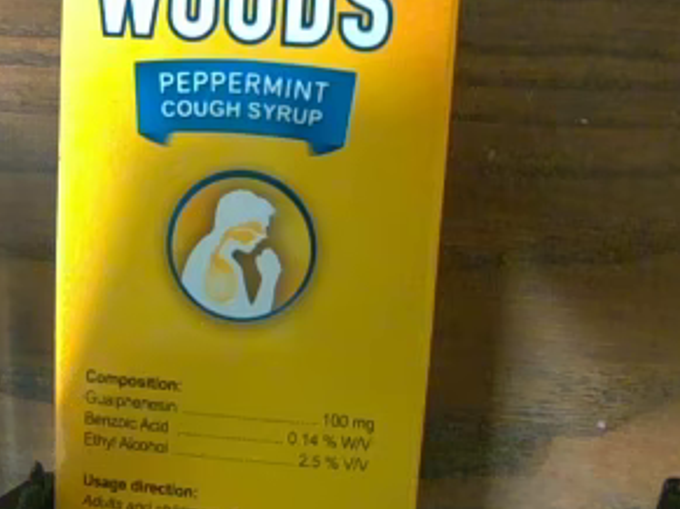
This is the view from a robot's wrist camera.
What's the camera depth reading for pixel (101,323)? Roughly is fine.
Roughly 81mm from the viewpoint.
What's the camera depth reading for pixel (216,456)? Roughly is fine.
Roughly 82mm from the viewpoint.
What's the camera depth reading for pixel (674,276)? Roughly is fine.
Roughly 129mm from the viewpoint.
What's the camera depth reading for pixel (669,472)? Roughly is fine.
Roughly 133mm from the viewpoint.
